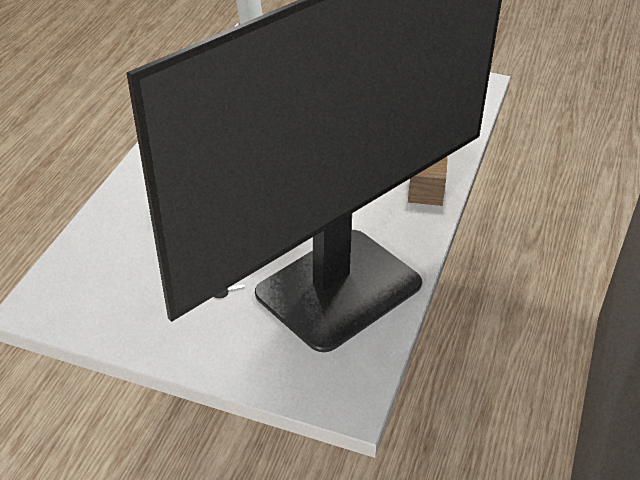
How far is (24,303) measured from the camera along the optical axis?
4.330ft

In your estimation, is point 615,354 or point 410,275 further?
point 615,354

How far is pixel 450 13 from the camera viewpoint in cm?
115.5

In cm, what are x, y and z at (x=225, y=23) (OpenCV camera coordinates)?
(-33.7, -77.3, 313.6)

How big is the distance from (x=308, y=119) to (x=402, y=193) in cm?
47.1

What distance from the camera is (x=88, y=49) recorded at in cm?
300.3

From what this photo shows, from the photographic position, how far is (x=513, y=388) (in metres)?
1.98

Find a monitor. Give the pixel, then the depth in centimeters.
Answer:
(305,149), 109.9 centimeters

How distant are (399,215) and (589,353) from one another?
82.4cm

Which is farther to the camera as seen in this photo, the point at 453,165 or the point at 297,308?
the point at 453,165

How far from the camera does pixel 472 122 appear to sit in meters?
1.34

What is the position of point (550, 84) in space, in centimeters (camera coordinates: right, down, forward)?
(75.2, -50.8, 286.7)

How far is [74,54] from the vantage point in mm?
2979

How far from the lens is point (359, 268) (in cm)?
136.4

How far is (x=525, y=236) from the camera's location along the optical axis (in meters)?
2.34

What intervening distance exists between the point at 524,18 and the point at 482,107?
199.2 cm

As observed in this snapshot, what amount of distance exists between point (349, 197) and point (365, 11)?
0.924 ft

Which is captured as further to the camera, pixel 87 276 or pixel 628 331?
pixel 628 331
